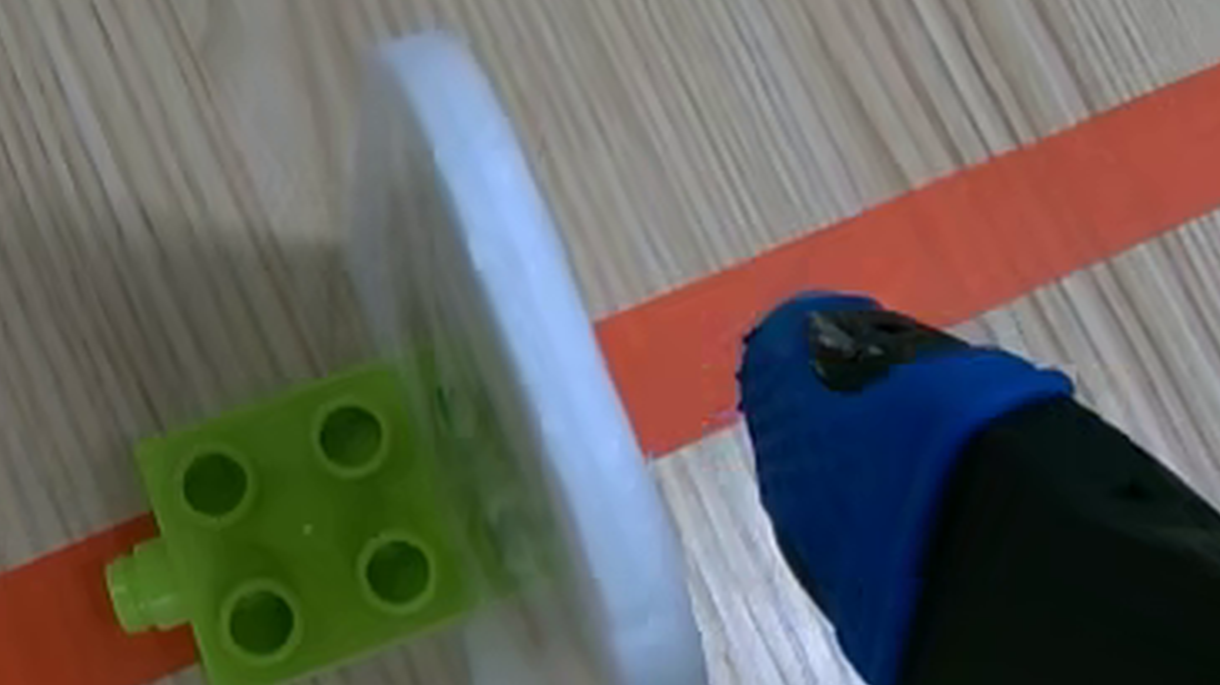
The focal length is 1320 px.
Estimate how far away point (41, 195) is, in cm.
18.2
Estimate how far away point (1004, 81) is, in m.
0.203
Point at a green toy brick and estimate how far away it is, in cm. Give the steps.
Location: (305, 553)
Edges: (233, 415), (321, 670)
Apparent span = √((321 − 233)² + (670 − 415)²) = 270 px
Physical span ≈ 3.4 cm
Depth = focal length × physical span / apparent span = 1320 × 3.4 / 270 = 16.6 cm
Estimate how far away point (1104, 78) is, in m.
0.205
